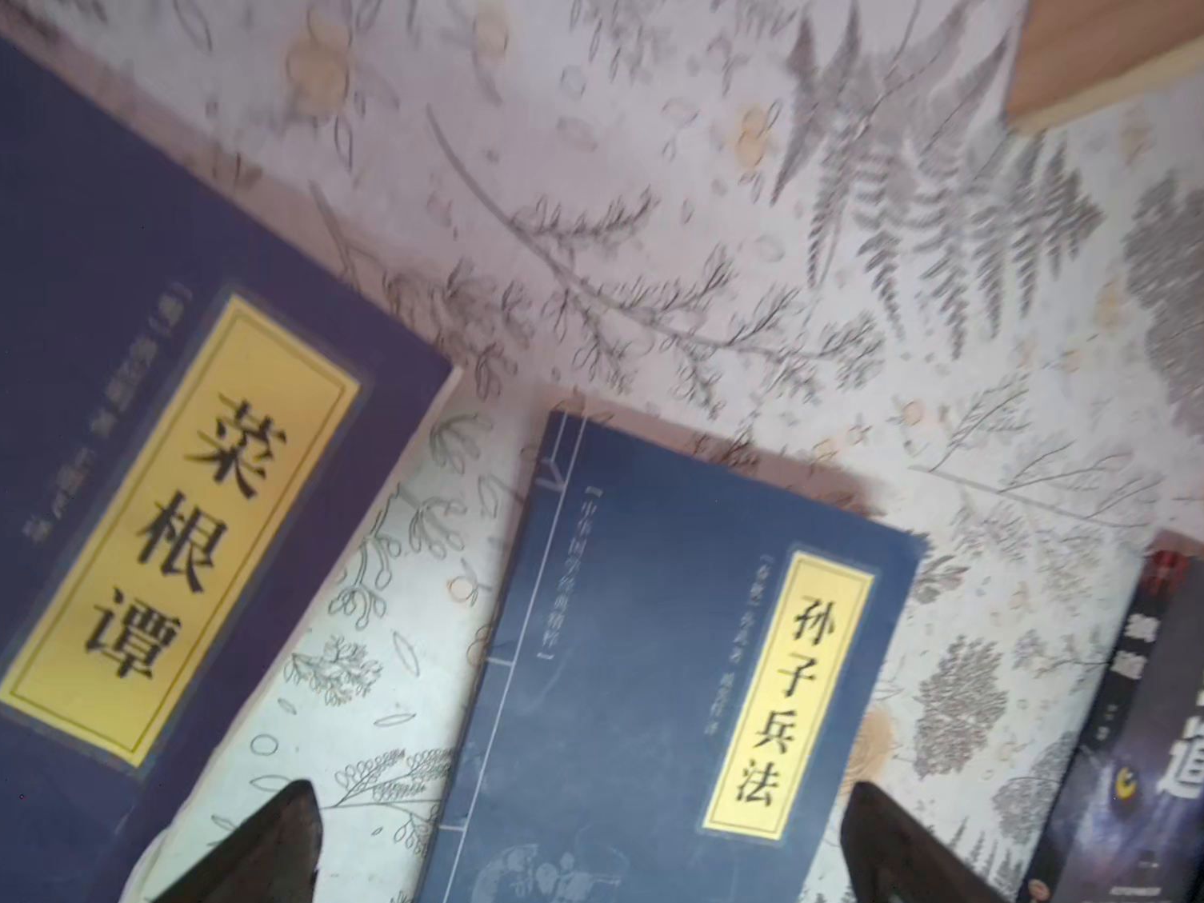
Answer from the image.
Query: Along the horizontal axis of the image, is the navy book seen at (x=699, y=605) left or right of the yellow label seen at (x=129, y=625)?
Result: right
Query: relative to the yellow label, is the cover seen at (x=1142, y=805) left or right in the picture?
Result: right
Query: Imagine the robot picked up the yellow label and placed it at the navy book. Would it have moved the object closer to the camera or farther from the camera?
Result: farther
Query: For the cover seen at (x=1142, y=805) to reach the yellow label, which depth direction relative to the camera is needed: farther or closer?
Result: closer
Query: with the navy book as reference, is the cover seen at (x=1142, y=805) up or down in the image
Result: down
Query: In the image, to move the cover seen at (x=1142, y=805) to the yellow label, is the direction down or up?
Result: up
